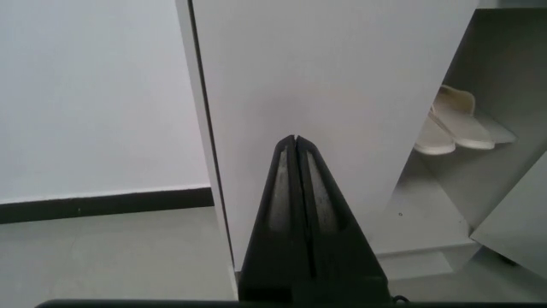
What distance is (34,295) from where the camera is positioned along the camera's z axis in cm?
52.0

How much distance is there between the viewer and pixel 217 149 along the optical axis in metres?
0.233

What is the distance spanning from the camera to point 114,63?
1.417ft

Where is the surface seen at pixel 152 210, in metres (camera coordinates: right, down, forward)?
(-0.275, 0.118, 0.640)

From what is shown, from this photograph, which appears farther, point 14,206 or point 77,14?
point 14,206

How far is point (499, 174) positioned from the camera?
1.378 feet

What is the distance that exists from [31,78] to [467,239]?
75.9cm

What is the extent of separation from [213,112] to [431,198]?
492mm

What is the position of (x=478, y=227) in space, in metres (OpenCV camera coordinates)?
(0.339, 0.113, 0.454)

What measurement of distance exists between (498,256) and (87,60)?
86.7 cm

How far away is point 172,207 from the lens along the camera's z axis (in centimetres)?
64.2

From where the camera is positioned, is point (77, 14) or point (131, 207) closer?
point (77, 14)

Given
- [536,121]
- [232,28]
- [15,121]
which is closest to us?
[232,28]

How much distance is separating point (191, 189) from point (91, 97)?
262 mm

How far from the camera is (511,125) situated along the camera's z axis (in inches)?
15.59

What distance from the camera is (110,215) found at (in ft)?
2.094

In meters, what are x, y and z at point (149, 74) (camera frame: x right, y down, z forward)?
(-0.198, -0.136, 0.448)

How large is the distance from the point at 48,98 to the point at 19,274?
0.363 metres

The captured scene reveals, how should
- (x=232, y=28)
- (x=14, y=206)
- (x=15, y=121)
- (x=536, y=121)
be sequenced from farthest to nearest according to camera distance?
(x=14, y=206) → (x=15, y=121) → (x=536, y=121) → (x=232, y=28)

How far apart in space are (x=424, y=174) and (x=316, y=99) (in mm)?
460

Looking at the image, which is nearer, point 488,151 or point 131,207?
point 488,151

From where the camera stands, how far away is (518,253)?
16.59 inches

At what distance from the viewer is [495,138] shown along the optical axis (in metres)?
0.377
